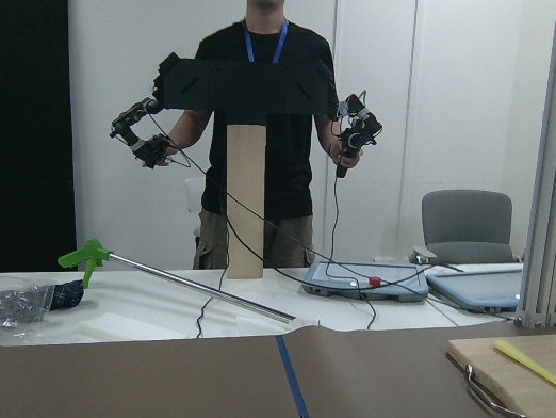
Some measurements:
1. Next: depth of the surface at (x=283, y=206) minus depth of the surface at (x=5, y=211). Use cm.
-61 cm.
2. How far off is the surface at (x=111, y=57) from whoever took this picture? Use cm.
239 cm.
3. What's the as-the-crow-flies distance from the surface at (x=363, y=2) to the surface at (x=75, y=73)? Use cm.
144 cm.
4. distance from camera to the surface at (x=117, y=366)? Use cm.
60 cm.
